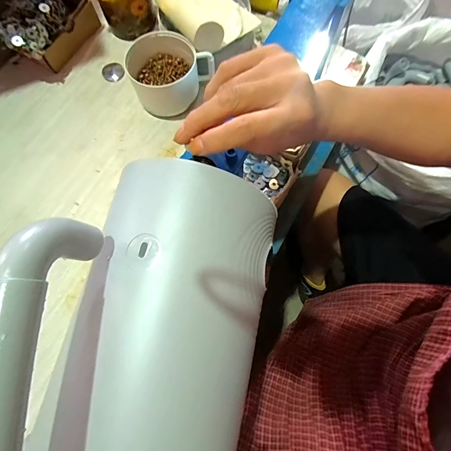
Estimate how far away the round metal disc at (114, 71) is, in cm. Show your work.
Edge pixels: (101, 72), (124, 72)
True span ~ 4.2 cm
Span in pixels = 124 - 101 = 23 px
Focal length ~ 310 px
Depth = focal length * true span / span in pixels = 310 * 4.2 / 23 = 56.6 cm
